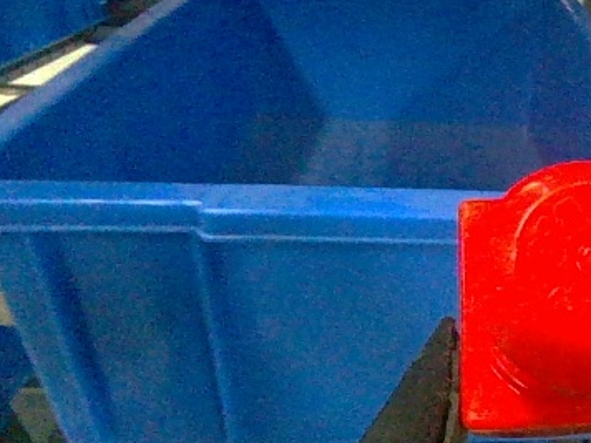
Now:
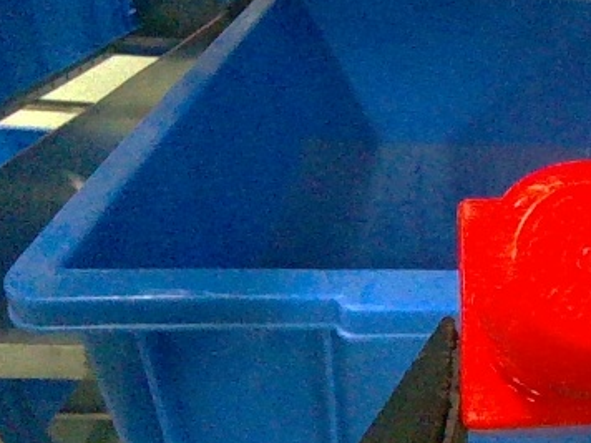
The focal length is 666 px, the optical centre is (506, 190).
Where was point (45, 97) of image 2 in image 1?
[13, 82]
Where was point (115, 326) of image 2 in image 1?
[3, 227]
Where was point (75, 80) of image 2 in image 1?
[45, 67]
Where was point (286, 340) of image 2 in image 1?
[160, 245]
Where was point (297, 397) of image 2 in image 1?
[178, 301]
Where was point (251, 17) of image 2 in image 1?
out of view
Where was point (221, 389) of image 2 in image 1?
[109, 292]
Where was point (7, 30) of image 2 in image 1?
out of view
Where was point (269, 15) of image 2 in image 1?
out of view
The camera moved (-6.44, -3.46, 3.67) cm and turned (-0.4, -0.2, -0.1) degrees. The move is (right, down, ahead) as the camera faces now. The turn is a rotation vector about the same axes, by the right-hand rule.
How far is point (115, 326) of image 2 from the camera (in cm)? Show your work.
Match in image 1: (3, 227)
Lens distortion: too large to triangulate
Depth ≈ 22.5 cm
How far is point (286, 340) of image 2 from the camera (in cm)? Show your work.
Match in image 1: (160, 245)
Lens distortion: small
Without the rotation = (160, 245) rotated by (0.4, 0.2, 0.1) degrees = (163, 240)
Parallax in x = 163 − 286 = -123 px
Pixels from centre = 163 − 506 = -343 px
Depth = (focal length × move right − pixels from centre × move ahead) / parallax = (666 × (-6.44) − (-343) × 3.67) / (-123) = (-4289.04 − (-1258.81)) / (-123) = -3030.23 / (-123) = 24.6 cm
